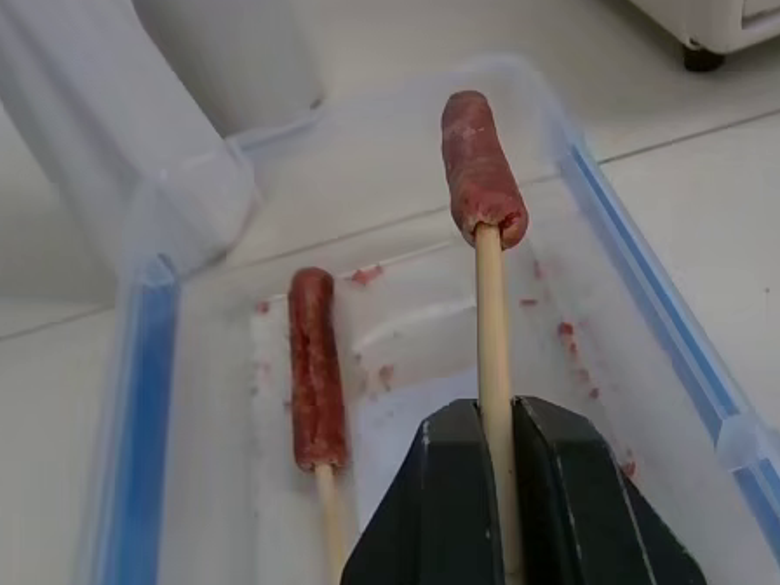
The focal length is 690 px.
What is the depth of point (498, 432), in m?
0.090
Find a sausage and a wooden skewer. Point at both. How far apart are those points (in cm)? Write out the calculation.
Sausage: pixel (484, 169), depth ~ 13.2 cm
Wooden skewer: pixel (495, 335), depth ~ 10.4 cm
Gap in the image plane ~ 3.4 cm
Depth gap = 13.2 - 10.4 = 2.8 cm
Distance = sqrt(gap in the image plane**2 + depth gap**2) = sqrt(3.4**2 + 2.8**2) = 4.4 cm
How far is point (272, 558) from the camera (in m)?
0.201
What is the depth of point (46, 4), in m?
0.233
